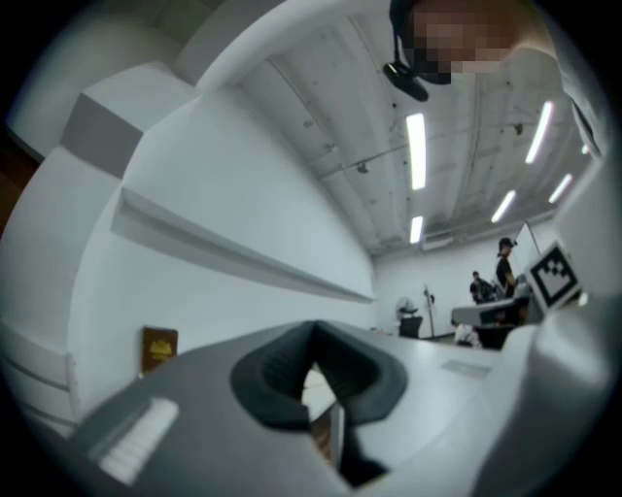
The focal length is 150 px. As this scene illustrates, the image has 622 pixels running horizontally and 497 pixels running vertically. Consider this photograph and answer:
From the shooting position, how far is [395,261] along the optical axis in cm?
455.7

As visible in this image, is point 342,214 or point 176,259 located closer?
point 176,259

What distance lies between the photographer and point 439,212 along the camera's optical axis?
3115 millimetres

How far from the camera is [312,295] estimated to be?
1541mm

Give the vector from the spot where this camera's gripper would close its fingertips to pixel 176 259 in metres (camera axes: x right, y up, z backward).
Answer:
(-0.681, 0.001, -0.465)

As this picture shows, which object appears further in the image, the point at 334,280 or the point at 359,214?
the point at 359,214

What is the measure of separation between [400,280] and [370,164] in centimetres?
369.7

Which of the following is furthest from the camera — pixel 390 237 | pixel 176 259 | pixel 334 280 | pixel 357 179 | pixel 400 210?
pixel 390 237

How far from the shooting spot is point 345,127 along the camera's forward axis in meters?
1.58

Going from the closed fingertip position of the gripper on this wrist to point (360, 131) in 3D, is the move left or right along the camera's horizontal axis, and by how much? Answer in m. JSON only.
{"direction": "right", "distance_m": 0.649}

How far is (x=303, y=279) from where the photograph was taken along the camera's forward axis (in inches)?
58.34

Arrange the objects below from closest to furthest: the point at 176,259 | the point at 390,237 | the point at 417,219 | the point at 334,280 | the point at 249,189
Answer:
the point at 176,259 < the point at 249,189 < the point at 334,280 < the point at 417,219 < the point at 390,237

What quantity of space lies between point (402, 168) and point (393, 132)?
0.77m

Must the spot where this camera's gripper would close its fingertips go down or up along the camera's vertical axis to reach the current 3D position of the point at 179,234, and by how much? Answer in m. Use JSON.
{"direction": "up", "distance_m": 0.131}

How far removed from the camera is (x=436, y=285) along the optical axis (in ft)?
11.73

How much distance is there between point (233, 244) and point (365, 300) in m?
3.43

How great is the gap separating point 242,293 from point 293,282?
53.2 centimetres

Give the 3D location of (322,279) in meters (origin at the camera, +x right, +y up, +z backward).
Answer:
(0.112, -0.317, -1.520)

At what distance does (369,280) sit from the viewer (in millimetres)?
3732

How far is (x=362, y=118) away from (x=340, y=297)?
253.6 centimetres

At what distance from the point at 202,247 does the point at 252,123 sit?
1.21 meters

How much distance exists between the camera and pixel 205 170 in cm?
64.5

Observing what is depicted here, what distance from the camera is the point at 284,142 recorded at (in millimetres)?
1505

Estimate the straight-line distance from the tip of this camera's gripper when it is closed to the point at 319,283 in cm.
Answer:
165.6

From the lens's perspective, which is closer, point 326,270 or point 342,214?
point 326,270

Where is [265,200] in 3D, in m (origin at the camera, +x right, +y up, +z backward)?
(-0.341, 0.364, -1.032)

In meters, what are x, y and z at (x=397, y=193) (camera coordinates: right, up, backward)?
(1.765, 1.138, -2.633)
